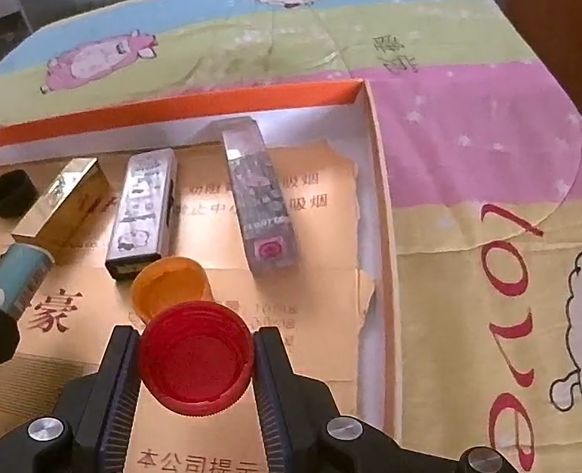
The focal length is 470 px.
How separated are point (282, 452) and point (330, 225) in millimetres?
127

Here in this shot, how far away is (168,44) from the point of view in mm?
364

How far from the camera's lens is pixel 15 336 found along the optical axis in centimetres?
13.4

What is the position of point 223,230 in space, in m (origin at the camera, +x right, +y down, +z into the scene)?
(-0.029, -0.002, 0.203)

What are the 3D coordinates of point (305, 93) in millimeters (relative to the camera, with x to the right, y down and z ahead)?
(8, -69, 220)

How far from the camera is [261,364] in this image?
10.5 cm

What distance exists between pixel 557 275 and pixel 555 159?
0.076 metres

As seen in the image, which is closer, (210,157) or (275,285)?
(275,285)

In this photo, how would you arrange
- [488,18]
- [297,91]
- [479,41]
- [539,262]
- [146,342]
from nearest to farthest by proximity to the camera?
[146,342]
[539,262]
[297,91]
[479,41]
[488,18]

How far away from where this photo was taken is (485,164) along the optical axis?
21.6cm

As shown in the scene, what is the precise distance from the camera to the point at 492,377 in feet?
0.476

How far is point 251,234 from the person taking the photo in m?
0.173

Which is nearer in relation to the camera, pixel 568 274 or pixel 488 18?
pixel 568 274

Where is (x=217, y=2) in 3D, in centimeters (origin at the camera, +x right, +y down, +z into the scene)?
(-6.5, -23.1, 41.8)

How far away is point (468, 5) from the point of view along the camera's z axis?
1.152ft

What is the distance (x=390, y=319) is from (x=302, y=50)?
9.60 inches

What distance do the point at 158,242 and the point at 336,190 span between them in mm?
81

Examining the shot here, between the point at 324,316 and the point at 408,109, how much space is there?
0.142 m

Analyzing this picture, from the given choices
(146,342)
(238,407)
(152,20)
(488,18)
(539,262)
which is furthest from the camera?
(152,20)

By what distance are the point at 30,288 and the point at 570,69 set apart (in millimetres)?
779

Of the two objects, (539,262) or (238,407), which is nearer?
(238,407)

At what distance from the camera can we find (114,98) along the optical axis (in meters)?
0.311

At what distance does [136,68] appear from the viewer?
0.343m
